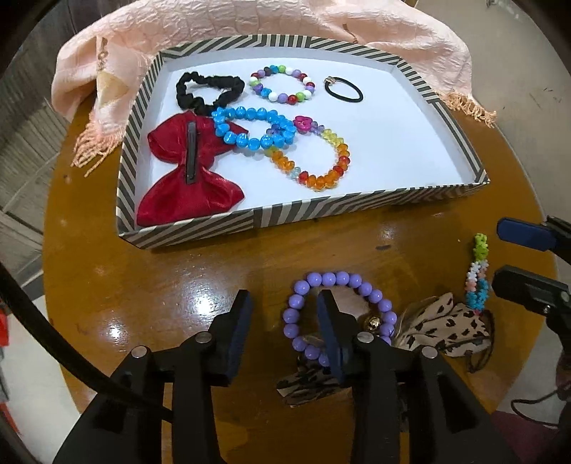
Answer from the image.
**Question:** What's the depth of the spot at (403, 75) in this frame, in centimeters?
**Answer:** roughly 21.9 centimeters

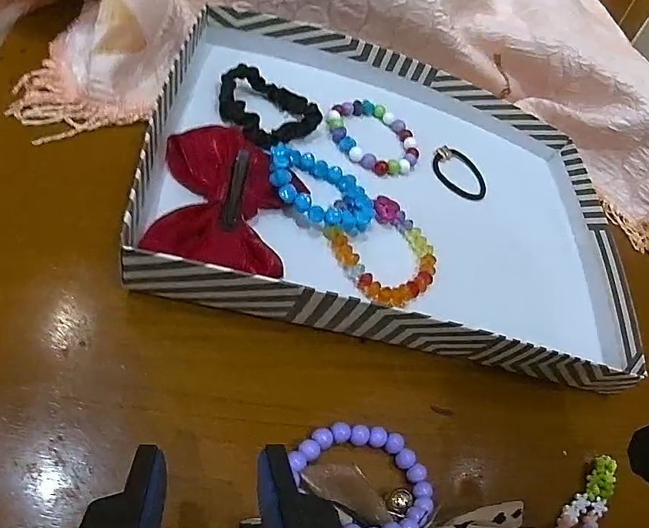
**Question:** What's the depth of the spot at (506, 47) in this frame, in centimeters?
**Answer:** roughly 38.7 centimeters

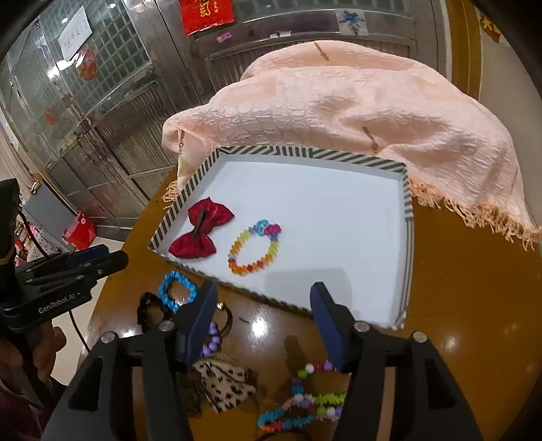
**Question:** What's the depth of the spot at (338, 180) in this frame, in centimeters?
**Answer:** roughly 29.1 centimeters

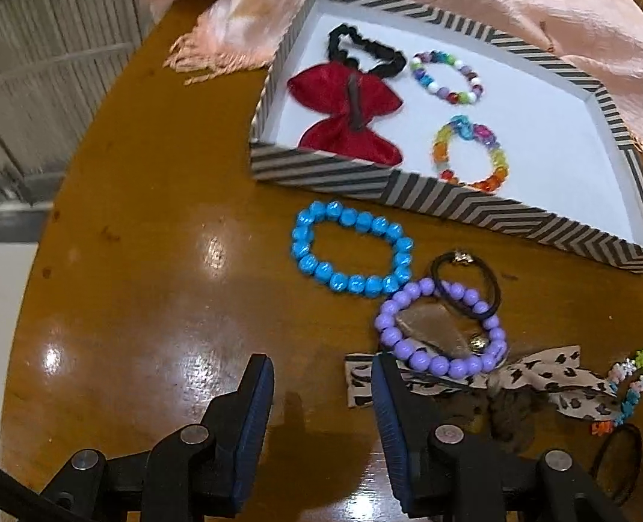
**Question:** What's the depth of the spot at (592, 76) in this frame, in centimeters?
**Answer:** roughly 31.7 centimeters

